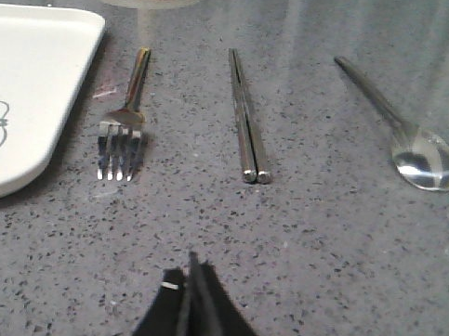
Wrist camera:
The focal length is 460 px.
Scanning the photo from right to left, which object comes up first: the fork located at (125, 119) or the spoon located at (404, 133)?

the spoon

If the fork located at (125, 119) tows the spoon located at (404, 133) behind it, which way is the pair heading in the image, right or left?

left

